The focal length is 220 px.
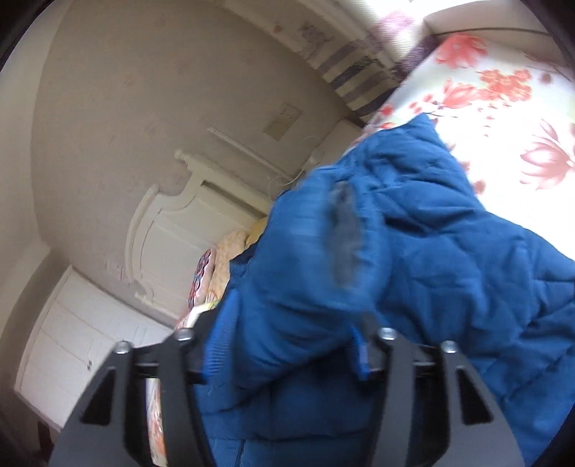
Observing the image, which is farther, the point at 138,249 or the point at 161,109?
the point at 138,249

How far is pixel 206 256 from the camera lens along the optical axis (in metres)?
1.122

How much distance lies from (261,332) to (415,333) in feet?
0.283

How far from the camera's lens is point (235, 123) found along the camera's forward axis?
898 mm

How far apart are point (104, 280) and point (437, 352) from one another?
100.30 inches

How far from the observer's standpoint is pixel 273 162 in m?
1.015

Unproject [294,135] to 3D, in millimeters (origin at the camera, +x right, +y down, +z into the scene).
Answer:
(37, -459, 935)

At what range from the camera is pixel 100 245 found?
138.5cm

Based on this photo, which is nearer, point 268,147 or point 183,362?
point 183,362

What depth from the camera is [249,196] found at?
1085mm

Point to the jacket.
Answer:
[449, 269]

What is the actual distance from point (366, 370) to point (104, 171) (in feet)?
5.177

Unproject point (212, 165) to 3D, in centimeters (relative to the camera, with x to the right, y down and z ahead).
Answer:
(-35.9, -35.1, 100.5)

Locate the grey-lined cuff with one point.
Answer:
(343, 233)

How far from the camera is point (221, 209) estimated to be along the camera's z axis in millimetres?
1137

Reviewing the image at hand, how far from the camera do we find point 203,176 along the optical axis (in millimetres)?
1011

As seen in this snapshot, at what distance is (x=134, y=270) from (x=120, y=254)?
0.182 m

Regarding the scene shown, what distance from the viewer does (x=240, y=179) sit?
1.066 m

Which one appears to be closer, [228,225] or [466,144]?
[466,144]
